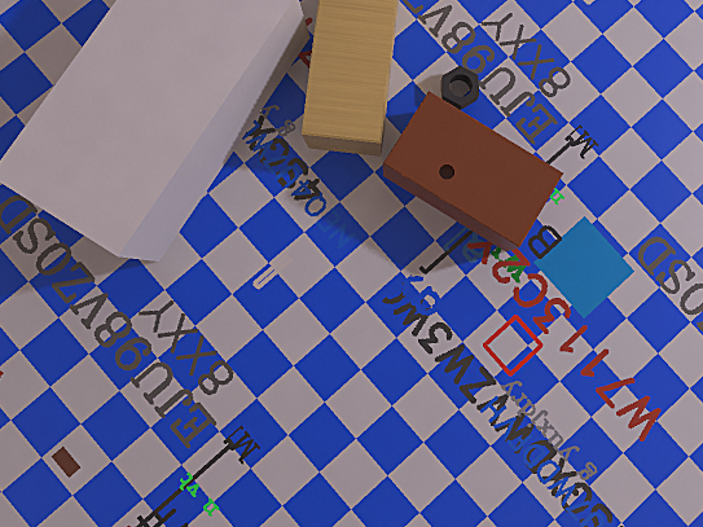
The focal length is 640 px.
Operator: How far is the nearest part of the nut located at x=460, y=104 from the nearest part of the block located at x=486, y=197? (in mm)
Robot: 8 mm
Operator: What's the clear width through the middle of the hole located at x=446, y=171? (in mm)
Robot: 6 mm
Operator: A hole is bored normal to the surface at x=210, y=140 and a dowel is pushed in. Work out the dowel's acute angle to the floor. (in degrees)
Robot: 0°
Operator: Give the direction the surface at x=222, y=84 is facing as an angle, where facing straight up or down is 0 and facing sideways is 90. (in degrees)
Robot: 0°
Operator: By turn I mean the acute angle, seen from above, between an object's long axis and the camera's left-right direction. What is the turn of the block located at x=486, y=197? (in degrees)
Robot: 32°
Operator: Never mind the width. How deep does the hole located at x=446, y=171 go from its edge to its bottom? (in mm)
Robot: 7 mm
